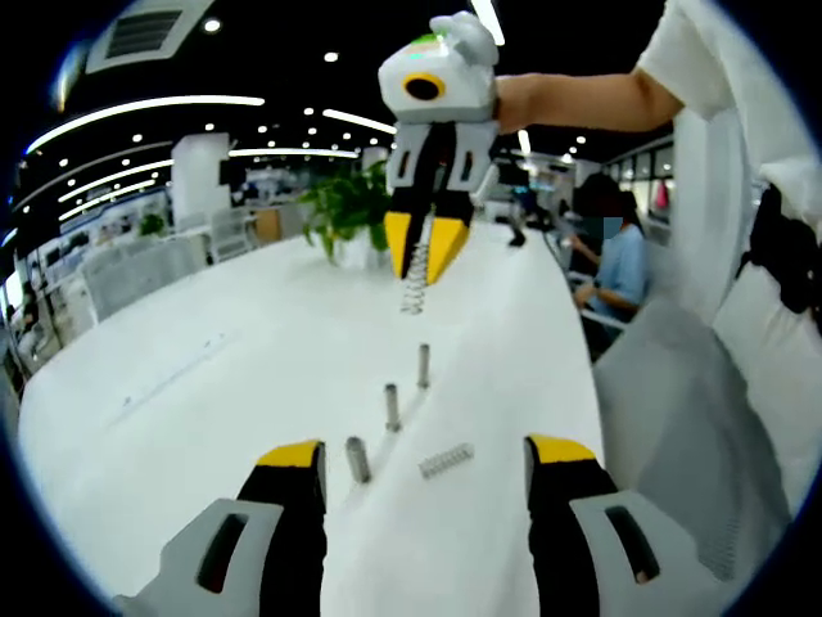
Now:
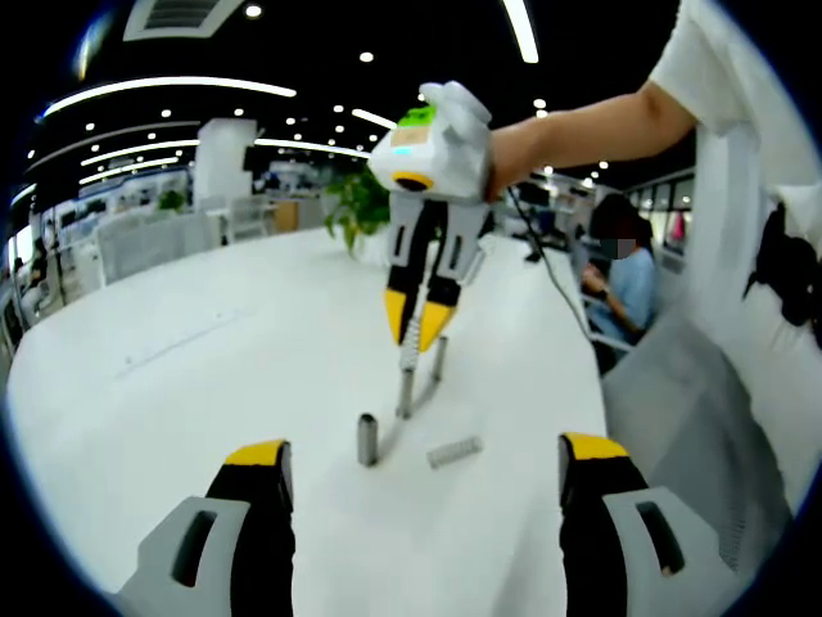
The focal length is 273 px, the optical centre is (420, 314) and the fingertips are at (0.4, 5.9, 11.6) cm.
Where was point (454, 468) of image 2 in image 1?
[447, 477]
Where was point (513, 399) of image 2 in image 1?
[503, 399]
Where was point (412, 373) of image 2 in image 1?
[394, 389]
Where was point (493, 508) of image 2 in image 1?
[487, 514]
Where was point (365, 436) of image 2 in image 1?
[355, 456]
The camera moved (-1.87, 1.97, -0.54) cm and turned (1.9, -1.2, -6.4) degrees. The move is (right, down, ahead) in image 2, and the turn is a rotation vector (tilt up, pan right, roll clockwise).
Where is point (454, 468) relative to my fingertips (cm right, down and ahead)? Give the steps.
Same point in image 1: (447, 477)
Lens distortion: too large to triangulate
Estimated depth ≈ 21.4 cm
Right of the camera ≈ 3.1 cm
Down from the camera ≈ 13.7 cm
Offset = (right, down, depth) − fingertips = (3.1, 13.7, 21.4) − (0.4, 5.9, 11.6) = (2.7, 7.8, 9.8) cm
Between the fingers? no
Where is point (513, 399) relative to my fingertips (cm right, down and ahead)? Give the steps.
Same point in image 1: (503, 399)
Lens distortion: small
With the camera's turn undone = (503, 399) rotated by (-1.9, 1.2, 6.4) degrees = (500, 419)
Shift in y = 419 − 399 = 20 px
Pixels from centre = 419 − 314 = 105 px
Depth = (focal length × move down − pixels from centre × move ahead) ÷ shift = (273 × 1.97 − 105 × (-0.54)) ÷ 20 = (537.81 − (-56.7)) ÷ 20 = 594.51 ÷ 20 = 29.7 cm
Right of the camera ≈ 11.0 cm
Down from the camera ≈ 10.0 cm
Offset = (right, down, depth) − fingertips = (11.0, 10.0, 29.7) − (0.4, 5.9, 11.6) = (10.6, 4.1, 18.1) cm
Between the fingers? no
